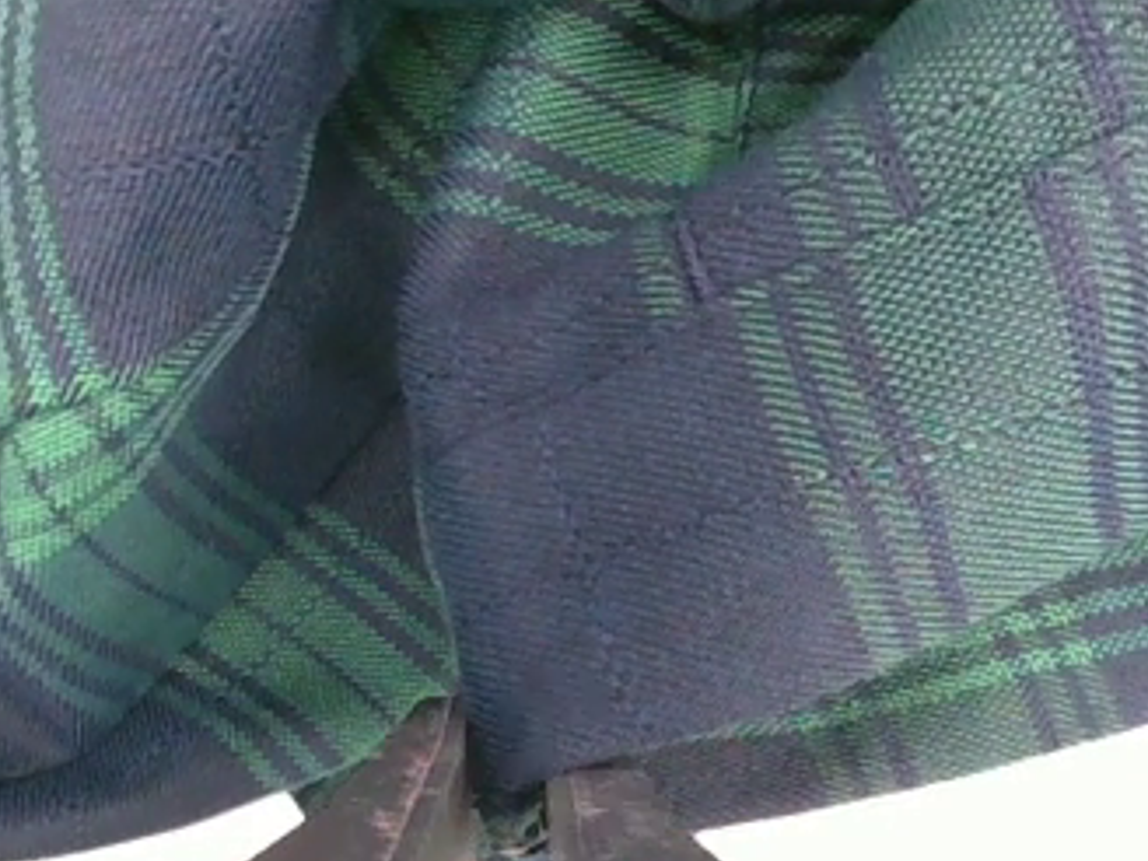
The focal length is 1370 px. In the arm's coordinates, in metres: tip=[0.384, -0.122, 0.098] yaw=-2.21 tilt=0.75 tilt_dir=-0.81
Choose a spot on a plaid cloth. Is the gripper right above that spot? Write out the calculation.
Plaid cloth: pixel (834, 243)
Spot straight below the gripper: (508, 725)
Error right in the picture ≈ 0.030 m
Error up in the picture ≈ 0.050 m
Picture right, in the arm's axes = (cos(yaw), sin(yaw)) = (cos(-2.21), sin(-2.21)) = (-0.597, -0.803)
Picture up, in the arm's axes = (-sin(yaw), cos(yaw)) = (0.803, -0.597)
Move = error right × picture right + error up × picture up = 0.030 × (-0.597, -0.803) + 0.050 × (0.803, -0.597) = (0.022, -0.054) m
Target = tip + move = (0.384, -0.122) + (0.022, -0.054) = (0.406, -0.176) m
Length of the move = √(0.022² + (-0.054)²) = 0.058 m
Lined up (within 0.02 m)? 0.058 ≥ 0.02, so no
